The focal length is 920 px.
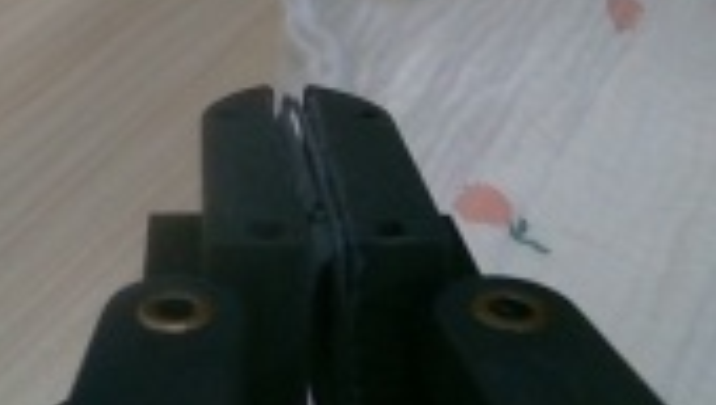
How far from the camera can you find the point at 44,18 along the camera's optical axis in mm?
250

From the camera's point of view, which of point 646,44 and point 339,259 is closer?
point 339,259

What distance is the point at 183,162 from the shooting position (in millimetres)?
234

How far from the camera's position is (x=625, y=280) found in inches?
9.86

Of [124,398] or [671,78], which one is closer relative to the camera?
[124,398]

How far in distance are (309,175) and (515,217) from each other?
0.531ft

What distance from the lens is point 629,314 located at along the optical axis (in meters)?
0.24

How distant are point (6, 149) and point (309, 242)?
0.537 ft

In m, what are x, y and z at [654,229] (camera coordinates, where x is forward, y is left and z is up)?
(0.263, -0.078, -0.006)

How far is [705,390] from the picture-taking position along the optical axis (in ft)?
0.78

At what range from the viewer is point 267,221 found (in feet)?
0.27

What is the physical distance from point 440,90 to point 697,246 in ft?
0.26

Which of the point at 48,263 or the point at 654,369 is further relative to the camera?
the point at 654,369

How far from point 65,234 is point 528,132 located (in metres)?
0.13

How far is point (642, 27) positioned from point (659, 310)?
0.10 meters

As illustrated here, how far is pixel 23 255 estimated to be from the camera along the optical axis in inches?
8.14

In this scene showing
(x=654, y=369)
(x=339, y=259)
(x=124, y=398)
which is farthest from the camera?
(x=654, y=369)

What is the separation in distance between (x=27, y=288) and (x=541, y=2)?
0.17 m

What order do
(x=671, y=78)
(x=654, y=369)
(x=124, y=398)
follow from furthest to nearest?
(x=671, y=78) → (x=654, y=369) → (x=124, y=398)

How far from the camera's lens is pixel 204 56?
0.846 feet

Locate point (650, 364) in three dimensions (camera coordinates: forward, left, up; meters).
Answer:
(0.237, -0.068, -0.038)

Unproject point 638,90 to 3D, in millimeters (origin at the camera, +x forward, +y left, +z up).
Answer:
(292, -83, 35)

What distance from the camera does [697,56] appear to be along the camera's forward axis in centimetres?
30.9
